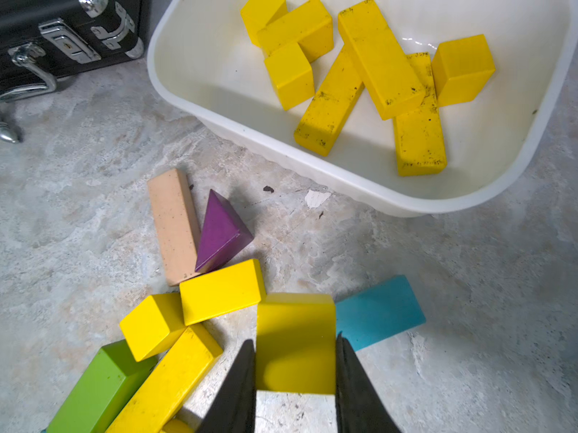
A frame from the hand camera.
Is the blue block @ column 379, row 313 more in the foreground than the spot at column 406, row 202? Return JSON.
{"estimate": false}

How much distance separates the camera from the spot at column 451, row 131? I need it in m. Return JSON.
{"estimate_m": 0.185}

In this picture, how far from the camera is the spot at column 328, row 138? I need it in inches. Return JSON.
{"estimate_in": 7.3}

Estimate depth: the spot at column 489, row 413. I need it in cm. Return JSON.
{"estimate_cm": 14.9}

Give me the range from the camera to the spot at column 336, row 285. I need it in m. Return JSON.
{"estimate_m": 0.180}

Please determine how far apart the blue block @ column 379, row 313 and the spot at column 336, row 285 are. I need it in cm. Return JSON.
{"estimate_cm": 3.4}

